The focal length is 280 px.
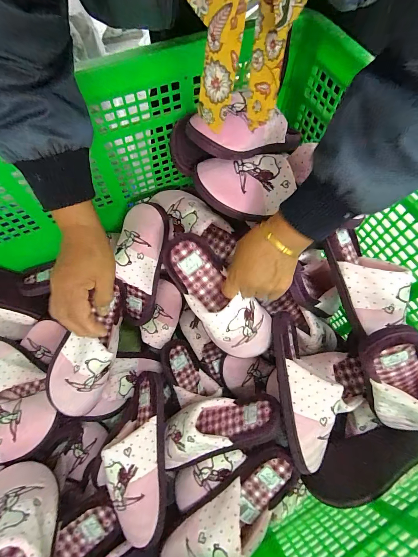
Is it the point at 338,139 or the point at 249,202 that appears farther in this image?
the point at 249,202

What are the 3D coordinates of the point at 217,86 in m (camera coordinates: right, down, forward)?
(0.007, -0.165, 0.239)

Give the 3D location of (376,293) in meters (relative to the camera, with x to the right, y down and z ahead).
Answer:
(0.251, 0.023, 0.415)

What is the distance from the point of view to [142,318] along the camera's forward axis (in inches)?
22.36

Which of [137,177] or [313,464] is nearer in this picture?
[313,464]

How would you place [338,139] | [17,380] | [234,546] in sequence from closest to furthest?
[338,139] → [234,546] → [17,380]

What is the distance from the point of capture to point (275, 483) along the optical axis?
42.7 cm

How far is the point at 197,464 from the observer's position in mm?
459

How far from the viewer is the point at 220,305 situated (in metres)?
0.456

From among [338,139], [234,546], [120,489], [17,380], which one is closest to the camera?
[338,139]

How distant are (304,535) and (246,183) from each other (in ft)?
1.746

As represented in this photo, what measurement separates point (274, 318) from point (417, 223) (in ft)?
0.801

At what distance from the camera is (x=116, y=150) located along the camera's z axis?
45.4cm

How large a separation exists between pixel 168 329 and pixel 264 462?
0.931 feet

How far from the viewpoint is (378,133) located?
0.784 feet

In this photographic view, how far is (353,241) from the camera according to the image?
0.473m

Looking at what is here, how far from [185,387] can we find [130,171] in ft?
1.427

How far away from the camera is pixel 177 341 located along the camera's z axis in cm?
60.7

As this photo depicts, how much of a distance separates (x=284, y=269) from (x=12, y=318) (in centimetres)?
54.0

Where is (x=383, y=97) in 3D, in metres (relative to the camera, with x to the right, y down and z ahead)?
(0.146, -0.151, 0.231)

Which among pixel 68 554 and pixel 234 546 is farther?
pixel 68 554

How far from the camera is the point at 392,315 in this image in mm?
412

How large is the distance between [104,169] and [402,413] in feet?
1.936
